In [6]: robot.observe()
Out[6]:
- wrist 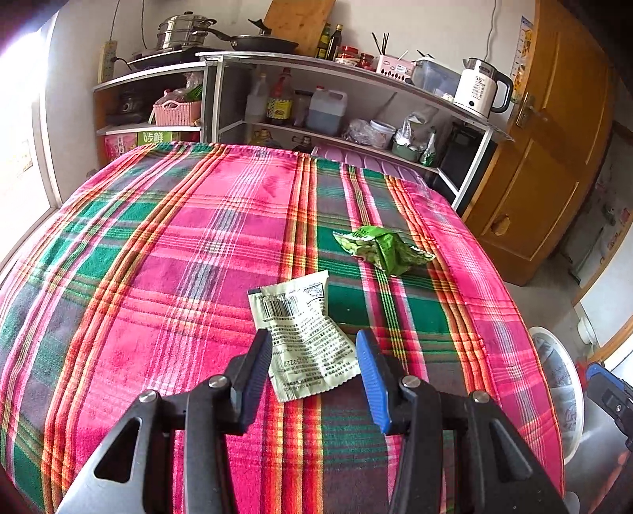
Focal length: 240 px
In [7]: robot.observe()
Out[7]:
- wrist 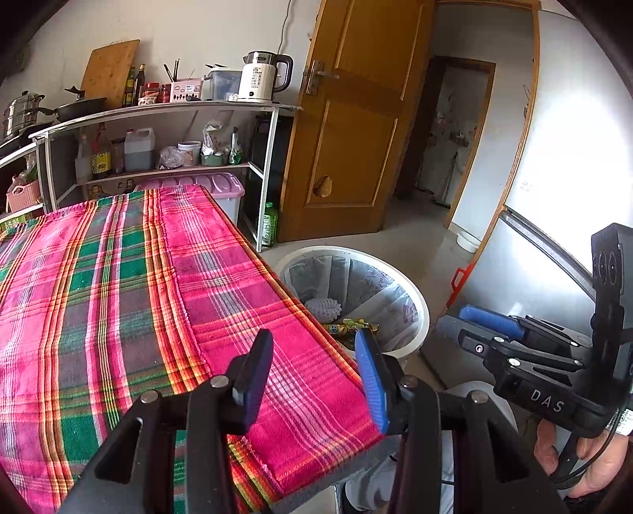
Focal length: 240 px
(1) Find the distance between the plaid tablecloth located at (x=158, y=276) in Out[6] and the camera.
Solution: 0.155 m.
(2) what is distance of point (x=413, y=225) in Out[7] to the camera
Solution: 2.055 m.
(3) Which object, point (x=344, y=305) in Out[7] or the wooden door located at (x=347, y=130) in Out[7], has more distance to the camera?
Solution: The wooden door located at (x=347, y=130) in Out[7].
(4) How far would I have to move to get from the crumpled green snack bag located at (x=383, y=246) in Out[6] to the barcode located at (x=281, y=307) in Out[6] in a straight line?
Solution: 0.091 m.
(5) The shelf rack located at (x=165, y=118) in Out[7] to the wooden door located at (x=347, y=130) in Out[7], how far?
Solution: 0.973 m.
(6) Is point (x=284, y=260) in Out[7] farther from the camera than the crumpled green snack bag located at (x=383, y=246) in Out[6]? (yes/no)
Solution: Yes.
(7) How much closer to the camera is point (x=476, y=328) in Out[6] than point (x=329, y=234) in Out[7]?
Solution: 1.303 m.
